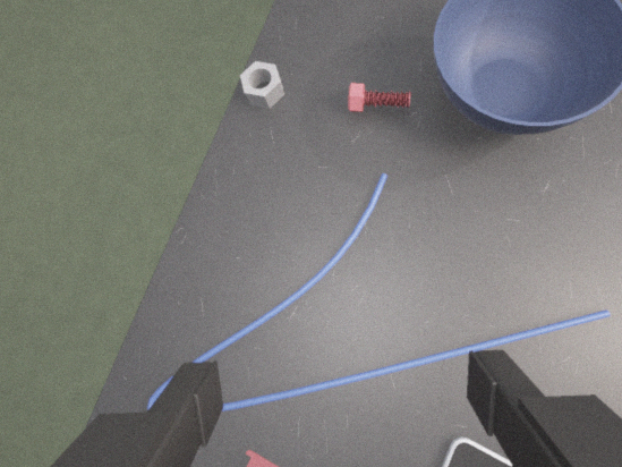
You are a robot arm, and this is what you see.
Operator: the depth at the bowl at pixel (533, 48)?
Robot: Looks like 34.8 cm.
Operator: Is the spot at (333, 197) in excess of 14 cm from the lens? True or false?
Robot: True
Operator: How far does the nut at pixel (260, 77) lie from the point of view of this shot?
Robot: That's 39.2 cm.
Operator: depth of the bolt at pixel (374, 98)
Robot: It's 35.2 cm away.
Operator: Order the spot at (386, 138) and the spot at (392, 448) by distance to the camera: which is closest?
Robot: The spot at (392, 448), it seems.
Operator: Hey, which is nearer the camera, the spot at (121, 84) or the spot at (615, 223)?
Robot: The nearer one is the spot at (615, 223).
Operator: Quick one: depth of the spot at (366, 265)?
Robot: It's 32.6 cm away.
